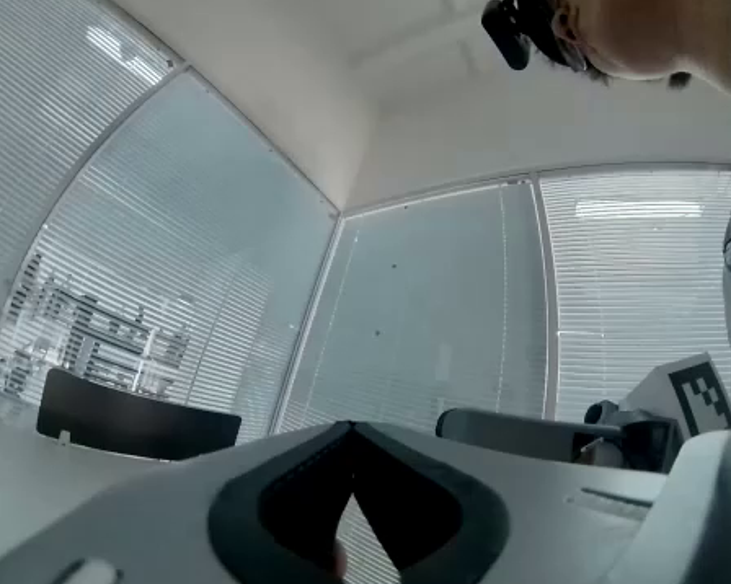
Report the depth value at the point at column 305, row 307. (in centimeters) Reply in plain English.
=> Relative to the camera, the point at column 305, row 307 sits at a depth of 134.7 cm.
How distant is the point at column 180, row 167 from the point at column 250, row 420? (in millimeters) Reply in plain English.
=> Going straight from the point at column 250, row 420 to the point at column 180, row 167 covers 1167 mm.
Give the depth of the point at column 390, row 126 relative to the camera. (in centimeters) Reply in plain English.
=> From where the picture was taken, the point at column 390, row 126 is about 184.6 cm away.
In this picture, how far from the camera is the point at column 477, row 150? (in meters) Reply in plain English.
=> In camera coordinates, the point at column 477, row 150 has a depth of 1.250 m.
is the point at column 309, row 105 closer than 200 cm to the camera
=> Yes
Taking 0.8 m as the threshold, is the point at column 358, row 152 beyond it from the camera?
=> Yes
